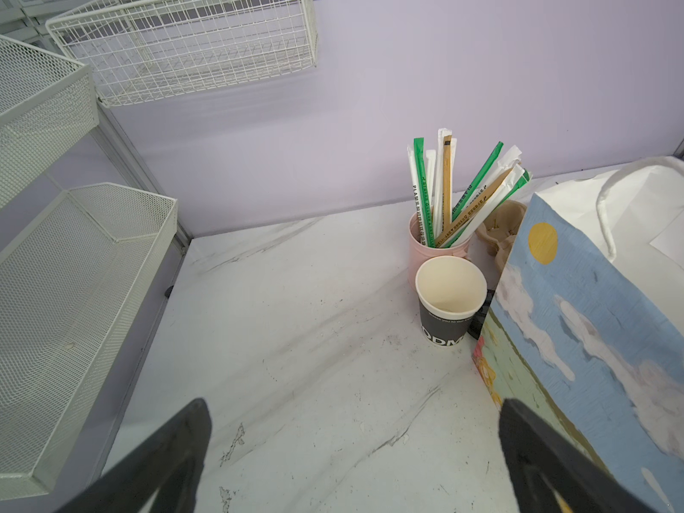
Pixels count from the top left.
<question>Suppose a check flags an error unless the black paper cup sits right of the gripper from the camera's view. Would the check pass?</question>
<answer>yes</answer>
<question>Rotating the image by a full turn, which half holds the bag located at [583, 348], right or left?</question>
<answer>right</answer>
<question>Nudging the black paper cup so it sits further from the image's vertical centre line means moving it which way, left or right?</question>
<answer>right</answer>
